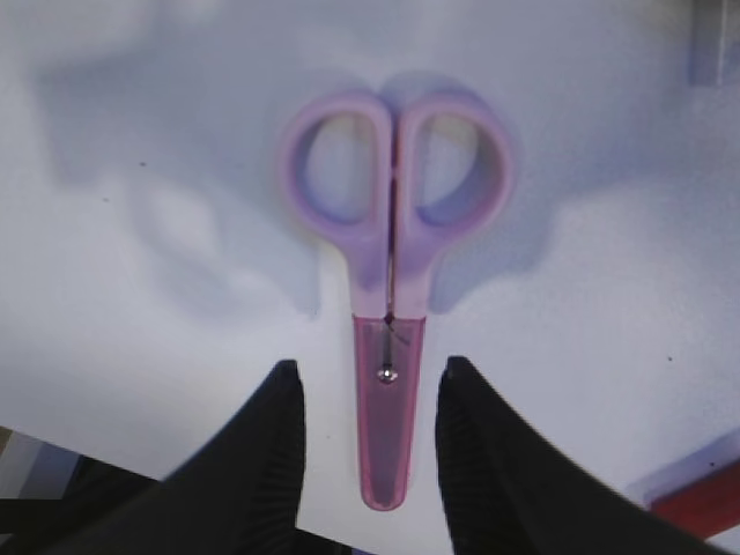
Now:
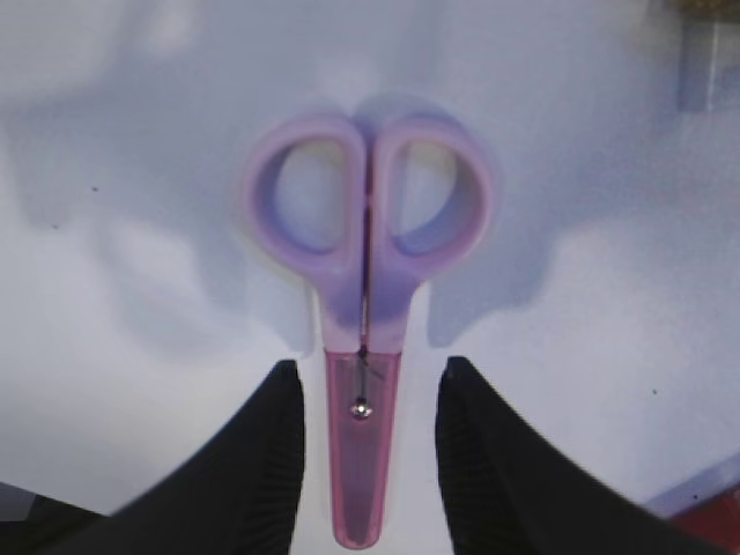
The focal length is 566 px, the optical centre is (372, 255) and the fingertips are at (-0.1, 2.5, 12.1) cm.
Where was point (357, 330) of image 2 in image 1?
[383, 297]
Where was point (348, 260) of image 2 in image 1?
[375, 230]
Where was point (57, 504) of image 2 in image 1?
[105, 468]
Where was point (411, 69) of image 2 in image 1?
[434, 48]
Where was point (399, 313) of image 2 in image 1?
[423, 281]
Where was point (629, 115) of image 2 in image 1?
[642, 89]
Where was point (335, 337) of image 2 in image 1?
[363, 303]
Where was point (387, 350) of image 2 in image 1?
[412, 316]
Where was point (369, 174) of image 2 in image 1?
[395, 147]
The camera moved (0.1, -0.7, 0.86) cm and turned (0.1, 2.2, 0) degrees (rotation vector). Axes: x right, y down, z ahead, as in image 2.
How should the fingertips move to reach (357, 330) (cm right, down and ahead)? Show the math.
Match in image 1: (383, 297)
Lens distortion: small
With the camera's turn undone = (383, 297) rotated by (-0.1, -2.2, 0) degrees = (361, 298)
Shift in y = 298 - 330 = -32 px
Pixels from centre = 298 - 255 = 43 px
Depth = (focal length · move down - pixels from centre · move ahead) / shift = (566 · (-0.7) - 43 · 0.86) / (-32) = (-396.2 - 36.98) / (-32) = -433.18 / (-32) = 13.5 cm
Right of the camera = (x - centre x) · depth / focal length = (357 - 372) · 13.5 / 566 = -0.4 cm
Down from the camera = (y - centre y) · depth / focal length = (330 - 255) · 13.5 / 566 = 1.8 cm
Offset = (right, down, depth) - fingertips = (-0.4, 1.8, 13.5) - (-0.1, 2.5, 12.1) = (-0.3, -0.7, 1.4) cm
Is that point where the fingertips would close? no
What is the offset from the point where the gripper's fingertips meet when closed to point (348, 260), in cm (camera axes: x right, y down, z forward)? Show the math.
Match in image 1: (375, 230)
Lens distortion: small
With the camera's turn undone = (375, 230) rotated by (-0.1, -2.2, 0) degrees = (353, 231)
Shift in y = 231 - 260 = -29 px
Pixels from centre = 231 - 255 = -24 px
Depth = (focal length · move down - pixels from centre · move ahead) / shift = (566 · (-0.7) - (-24) · 0.86) / (-29) = (-396.2 - (-20.64)) / (-29) = -375.56 / (-29) = 13.0 cm
Right of the camera = (x - centre x) · depth / focal length = (348 - 372) · 13.0 / 566 = -0.6 cm
Down from the camera = (y - centre y) · depth / focal length = (260 - 255) · 13.0 / 566 = 0.1 cm
Offset = (right, down, depth) - fingertips = (-0.6, 0.1, 13.0) - (-0.1, 2.5, 12.1) = (-0.5, -2.4, 0.9) cm
Is that point where the fingertips would close? no
